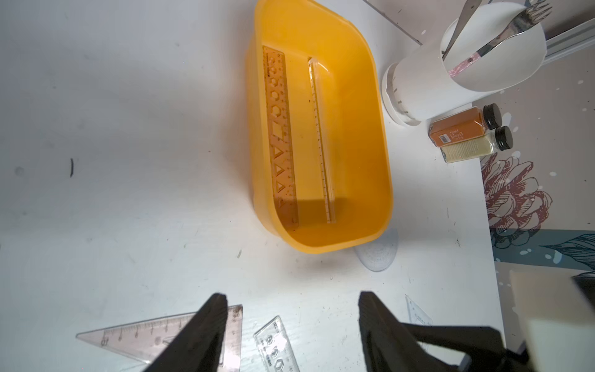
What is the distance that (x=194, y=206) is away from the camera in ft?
0.653

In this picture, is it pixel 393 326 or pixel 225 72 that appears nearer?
pixel 393 326

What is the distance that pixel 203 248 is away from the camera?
0.197m

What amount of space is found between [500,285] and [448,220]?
1.148ft

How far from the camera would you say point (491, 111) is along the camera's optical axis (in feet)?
1.210

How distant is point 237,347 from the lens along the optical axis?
0.200m

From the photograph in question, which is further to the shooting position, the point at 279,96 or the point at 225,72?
the point at 279,96

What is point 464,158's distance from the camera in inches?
17.55

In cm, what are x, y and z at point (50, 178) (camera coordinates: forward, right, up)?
(15.3, -18.0, 0.3)

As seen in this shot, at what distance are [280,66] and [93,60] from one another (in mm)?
184

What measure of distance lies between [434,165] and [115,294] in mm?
540

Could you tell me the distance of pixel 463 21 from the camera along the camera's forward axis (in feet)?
0.971

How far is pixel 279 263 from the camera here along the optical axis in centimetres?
23.4

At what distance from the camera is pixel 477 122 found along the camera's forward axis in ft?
1.263

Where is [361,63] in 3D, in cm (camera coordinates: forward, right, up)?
(28.0, 9.0, 14.9)

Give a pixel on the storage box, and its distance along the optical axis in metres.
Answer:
(370, 145), 0.274 metres

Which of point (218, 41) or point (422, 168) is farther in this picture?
point (422, 168)

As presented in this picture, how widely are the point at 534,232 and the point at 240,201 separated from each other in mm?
765
